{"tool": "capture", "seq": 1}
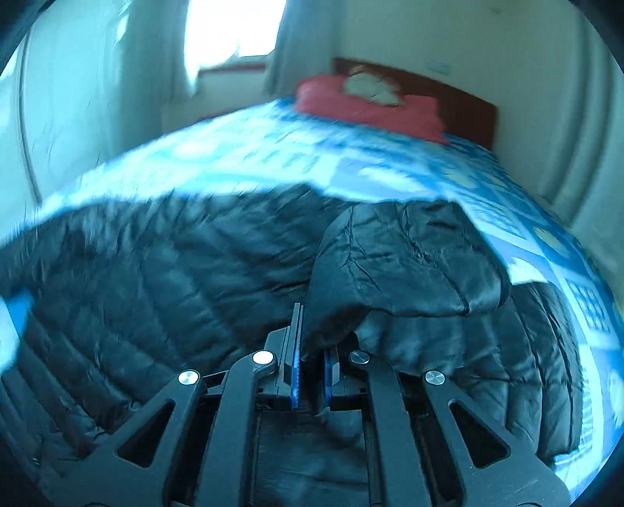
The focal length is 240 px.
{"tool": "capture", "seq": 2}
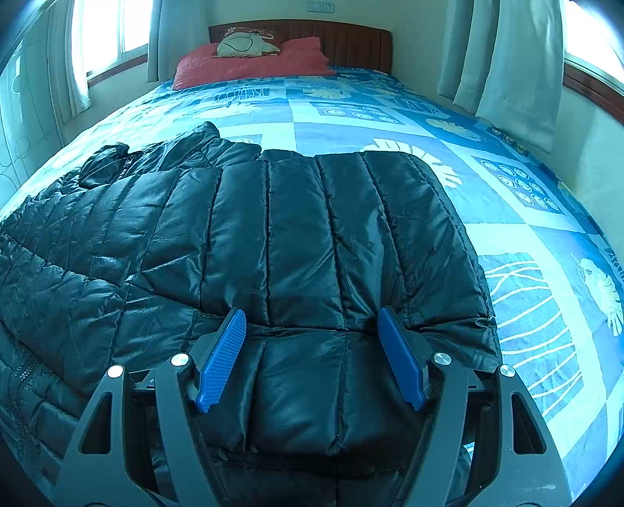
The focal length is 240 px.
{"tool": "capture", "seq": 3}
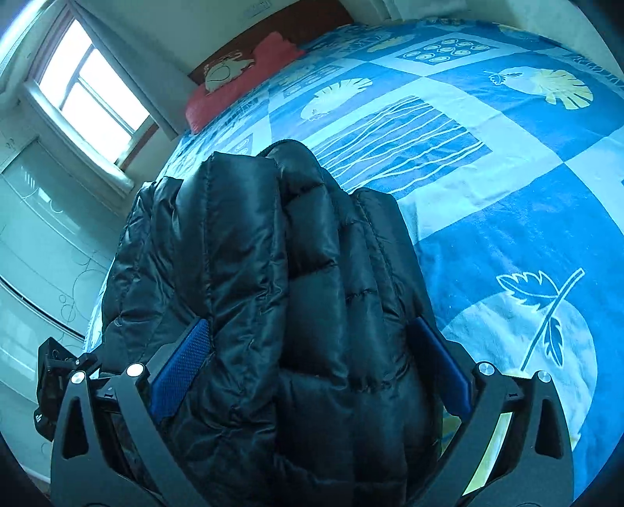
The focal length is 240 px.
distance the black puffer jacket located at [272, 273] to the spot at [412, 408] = 81 millimetres
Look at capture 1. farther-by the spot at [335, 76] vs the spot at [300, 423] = 970 millimetres
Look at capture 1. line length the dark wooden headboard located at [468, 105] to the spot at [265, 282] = 1608 millimetres
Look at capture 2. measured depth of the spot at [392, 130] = 335 millimetres
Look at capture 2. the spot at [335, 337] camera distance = 104 millimetres
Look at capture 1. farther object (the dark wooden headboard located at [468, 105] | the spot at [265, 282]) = the dark wooden headboard located at [468, 105]
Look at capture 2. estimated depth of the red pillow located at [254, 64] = 816 millimetres
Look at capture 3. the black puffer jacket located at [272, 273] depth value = 97 millimetres
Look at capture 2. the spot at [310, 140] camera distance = 273 millimetres
